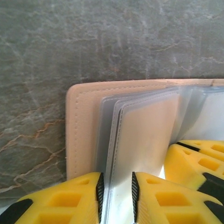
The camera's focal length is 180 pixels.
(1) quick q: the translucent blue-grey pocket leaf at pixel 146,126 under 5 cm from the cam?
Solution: No
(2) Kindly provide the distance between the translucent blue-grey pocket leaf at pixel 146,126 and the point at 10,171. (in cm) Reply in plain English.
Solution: Around 6.8 cm, point to point.
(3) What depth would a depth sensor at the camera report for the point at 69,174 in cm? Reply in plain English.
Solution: 8.8 cm.
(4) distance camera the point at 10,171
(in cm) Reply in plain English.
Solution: I'd say 7.9 cm.
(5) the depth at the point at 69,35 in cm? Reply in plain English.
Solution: 7.1 cm or so.
